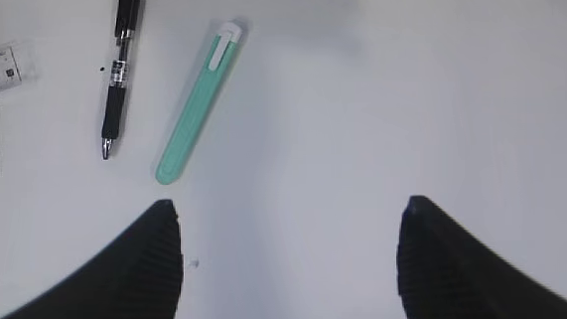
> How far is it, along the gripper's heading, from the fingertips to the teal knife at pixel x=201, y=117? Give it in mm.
221 millimetres
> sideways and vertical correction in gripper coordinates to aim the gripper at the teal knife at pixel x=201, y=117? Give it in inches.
left by 2.3 inches, down by 3.0 inches
